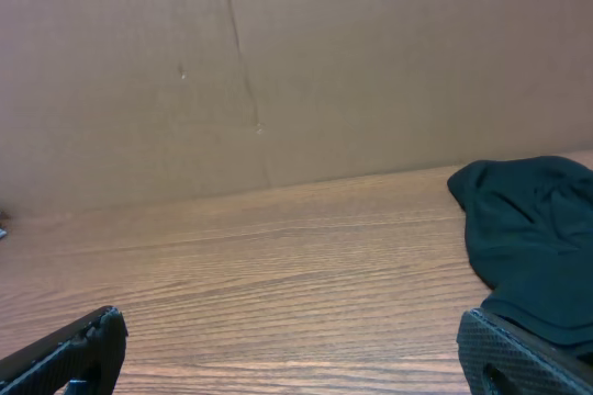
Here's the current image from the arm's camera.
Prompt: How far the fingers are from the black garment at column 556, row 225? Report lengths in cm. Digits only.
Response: 40.6

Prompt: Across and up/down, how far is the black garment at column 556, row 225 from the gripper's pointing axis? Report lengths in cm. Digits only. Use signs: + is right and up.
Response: (28.5, -11.7)

